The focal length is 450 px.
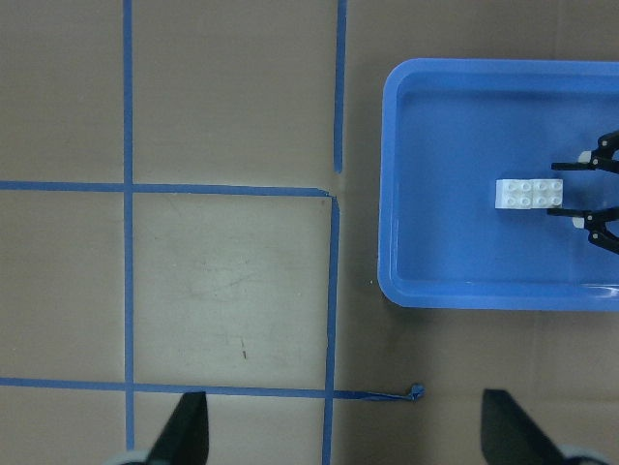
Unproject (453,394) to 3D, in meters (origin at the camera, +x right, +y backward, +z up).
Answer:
(0.168, -0.533, -0.190)

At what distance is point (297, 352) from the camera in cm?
53.3

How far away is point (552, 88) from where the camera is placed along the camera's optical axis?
0.49m

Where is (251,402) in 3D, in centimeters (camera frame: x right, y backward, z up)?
(-7.2, -54.0, -20.2)

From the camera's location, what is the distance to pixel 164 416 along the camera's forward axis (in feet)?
1.78

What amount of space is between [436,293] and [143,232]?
1.126 feet

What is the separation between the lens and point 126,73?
0.51 metres

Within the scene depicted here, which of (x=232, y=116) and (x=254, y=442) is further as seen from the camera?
(x=254, y=442)

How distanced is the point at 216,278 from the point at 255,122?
0.611ft

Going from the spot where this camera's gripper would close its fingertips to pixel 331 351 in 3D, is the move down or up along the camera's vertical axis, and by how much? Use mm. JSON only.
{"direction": "down", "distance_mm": 81}

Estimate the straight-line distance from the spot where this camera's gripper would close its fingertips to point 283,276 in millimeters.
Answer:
368

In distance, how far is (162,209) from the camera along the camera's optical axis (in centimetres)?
52.2

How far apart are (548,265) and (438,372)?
17.7 centimetres

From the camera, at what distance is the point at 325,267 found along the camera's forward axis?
0.52 meters

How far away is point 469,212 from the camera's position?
512 mm

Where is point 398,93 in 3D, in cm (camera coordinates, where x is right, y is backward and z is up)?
(9.4, -48.6, 15.2)

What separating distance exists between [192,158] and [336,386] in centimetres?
31.6

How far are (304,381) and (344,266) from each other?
0.479 ft

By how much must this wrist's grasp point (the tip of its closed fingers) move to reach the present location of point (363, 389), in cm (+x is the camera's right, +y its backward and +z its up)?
(4.9, -37.5, -12.8)

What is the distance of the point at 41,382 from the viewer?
0.54m

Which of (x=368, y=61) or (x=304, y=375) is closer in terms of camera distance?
(x=368, y=61)

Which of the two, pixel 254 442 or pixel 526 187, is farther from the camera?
pixel 254 442

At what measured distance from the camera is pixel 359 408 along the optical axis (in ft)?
1.76

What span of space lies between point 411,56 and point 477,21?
0.265ft

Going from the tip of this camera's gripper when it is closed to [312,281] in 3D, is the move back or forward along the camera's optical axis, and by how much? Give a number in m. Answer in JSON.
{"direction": "forward", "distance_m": 0.365}
